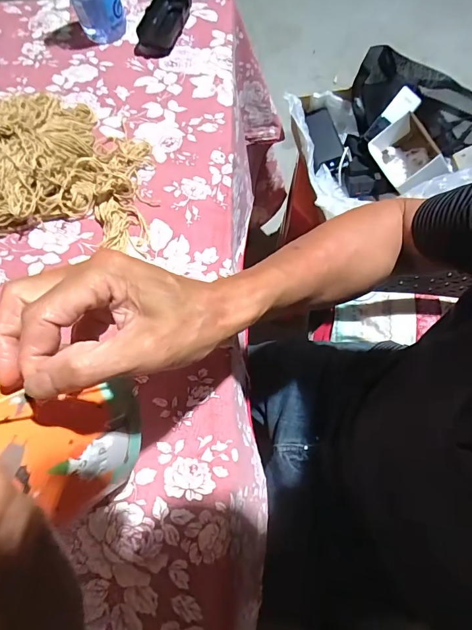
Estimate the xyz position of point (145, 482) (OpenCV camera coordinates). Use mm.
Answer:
(-81, 153, 356)

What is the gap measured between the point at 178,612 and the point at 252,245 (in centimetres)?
112.5

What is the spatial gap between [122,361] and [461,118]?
0.810m

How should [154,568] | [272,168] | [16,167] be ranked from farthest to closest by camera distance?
1. [272,168]
2. [16,167]
3. [154,568]

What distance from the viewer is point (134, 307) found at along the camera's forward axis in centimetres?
21.8

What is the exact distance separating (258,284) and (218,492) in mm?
199

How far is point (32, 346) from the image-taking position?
0.680 feet

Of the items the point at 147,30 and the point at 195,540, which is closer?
the point at 195,540

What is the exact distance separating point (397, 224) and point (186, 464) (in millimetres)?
299

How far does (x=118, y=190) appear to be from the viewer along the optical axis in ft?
1.520

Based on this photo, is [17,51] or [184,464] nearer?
[184,464]

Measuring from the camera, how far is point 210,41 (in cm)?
55.2

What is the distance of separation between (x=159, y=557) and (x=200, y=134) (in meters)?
0.471

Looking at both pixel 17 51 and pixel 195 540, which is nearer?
pixel 195 540

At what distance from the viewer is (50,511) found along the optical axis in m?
0.235

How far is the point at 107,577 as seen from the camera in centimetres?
33.1

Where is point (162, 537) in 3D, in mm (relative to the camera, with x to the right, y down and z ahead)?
(-63, 194, 339)

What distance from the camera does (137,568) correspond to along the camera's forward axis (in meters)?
0.333

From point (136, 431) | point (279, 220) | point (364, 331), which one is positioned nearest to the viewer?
point (136, 431)

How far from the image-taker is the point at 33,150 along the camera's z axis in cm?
44.7

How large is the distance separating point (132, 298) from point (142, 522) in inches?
9.16

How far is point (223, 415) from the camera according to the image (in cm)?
36.7

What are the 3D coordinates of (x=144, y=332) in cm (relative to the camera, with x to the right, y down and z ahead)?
(-4.9, 1.0, 21.2)
